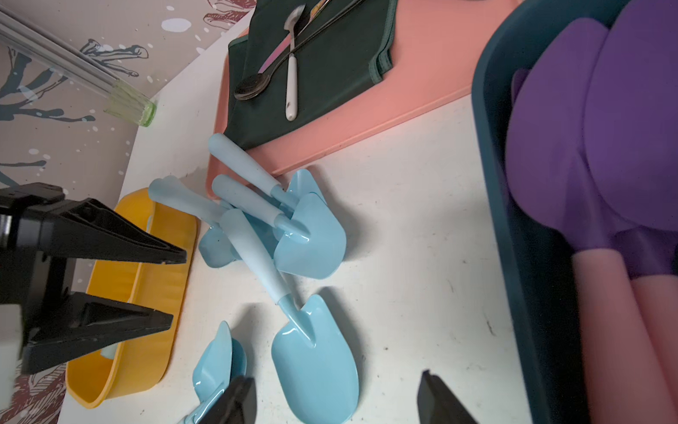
Would you say the dark blue box seen at (496, 147) lies more than 300 mm from where the camera is? Reply YES or NO.
Answer: NO
What depth does the camera see pixel (338, 350) at, in millimeters? Just the number.
Answer: 220
distance camera pixel (633, 156)
In millimeters, please. Just the number.
Answer: 139
please estimate depth for pixel (183, 417)
In millimeters, please. Just the number.
Answer: 309
